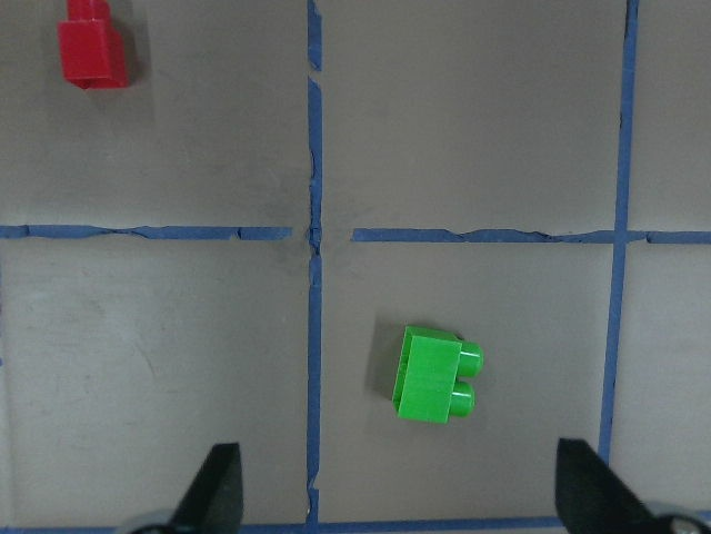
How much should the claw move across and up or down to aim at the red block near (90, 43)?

187 mm left, 183 mm up

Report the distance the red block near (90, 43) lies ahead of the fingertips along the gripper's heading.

197 mm

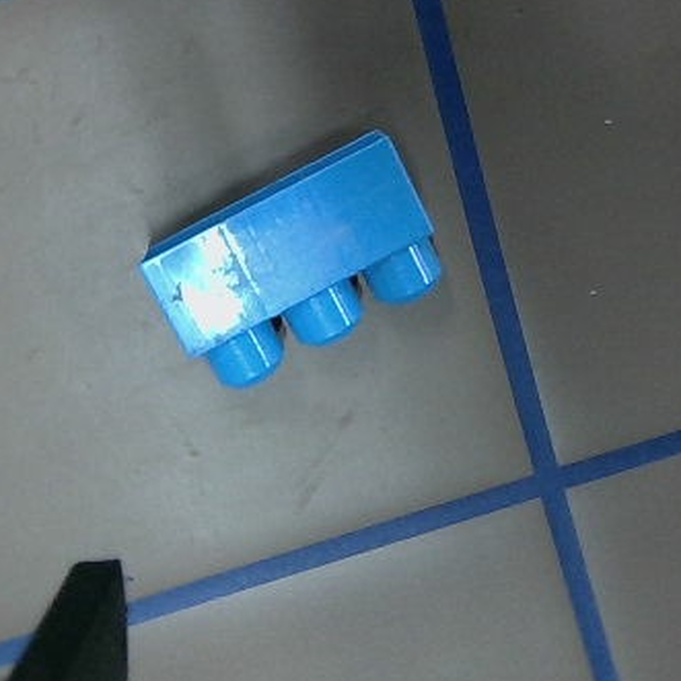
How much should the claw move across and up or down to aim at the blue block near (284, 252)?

35 mm left, 33 mm up

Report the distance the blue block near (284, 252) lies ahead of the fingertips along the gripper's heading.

168 mm

